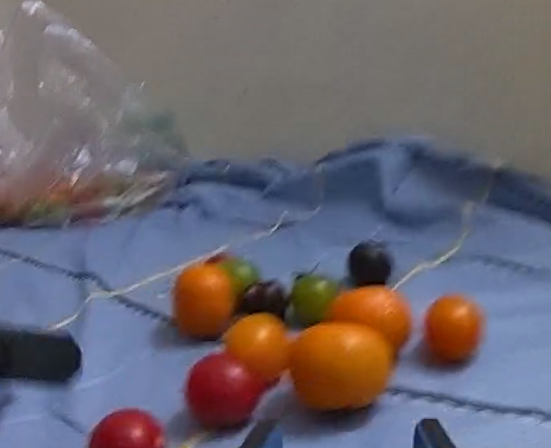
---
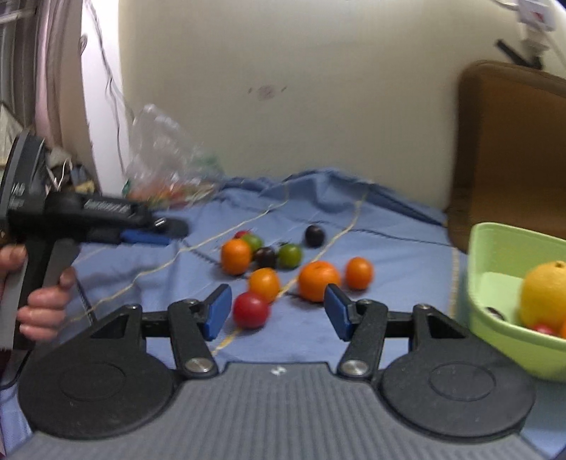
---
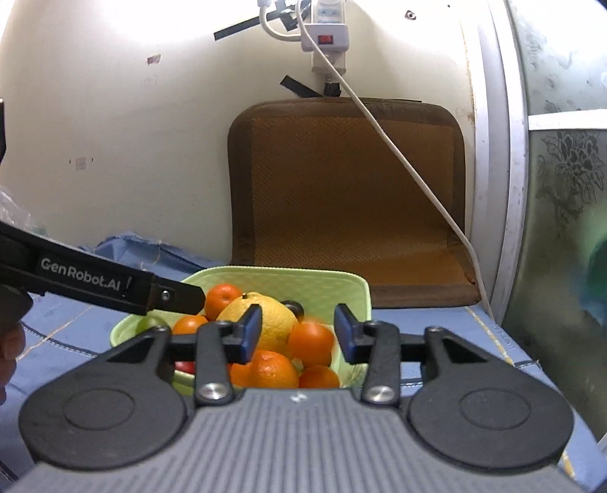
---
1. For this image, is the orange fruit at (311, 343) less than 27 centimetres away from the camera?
Yes.
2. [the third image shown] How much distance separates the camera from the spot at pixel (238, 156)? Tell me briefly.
Around 41.4 centimetres.
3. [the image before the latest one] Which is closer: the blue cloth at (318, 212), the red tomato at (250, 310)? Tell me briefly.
The red tomato is nearer.
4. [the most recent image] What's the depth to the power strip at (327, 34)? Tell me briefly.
31.7 centimetres.
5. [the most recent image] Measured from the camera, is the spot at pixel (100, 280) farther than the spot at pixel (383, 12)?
No.
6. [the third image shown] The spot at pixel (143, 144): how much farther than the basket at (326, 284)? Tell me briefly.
It's 15.9 centimetres deeper.
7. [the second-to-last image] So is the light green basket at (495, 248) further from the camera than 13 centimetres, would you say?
Yes.
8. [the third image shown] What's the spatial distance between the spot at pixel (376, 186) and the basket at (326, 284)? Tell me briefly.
Roughly 20.7 centimetres.
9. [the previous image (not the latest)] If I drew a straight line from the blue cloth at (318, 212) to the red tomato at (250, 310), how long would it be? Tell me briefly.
Looks like 27.5 centimetres.
